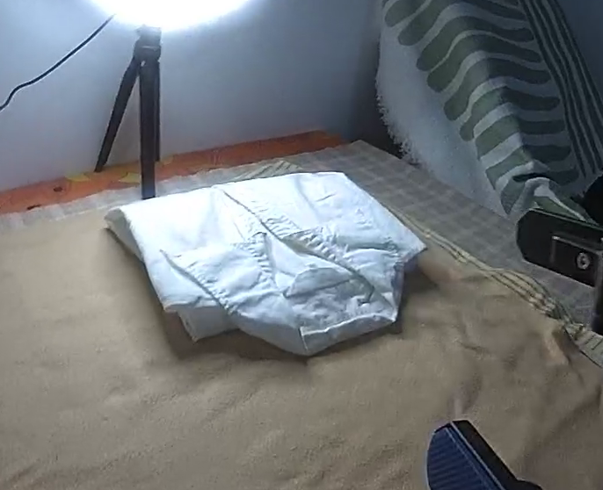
Okay, pixel x=478, y=230 versus pixel x=316, y=484: which one's closer to the camera?
=> Pixel x=316, y=484
Distance of pixel x=511, y=457 from the lens? Report lengths in cm.
=> Approximately 34.9 centimetres
In terms of distance from the camera, does pixel x=3, y=82 exceed pixel x=365, y=386?
=> Yes
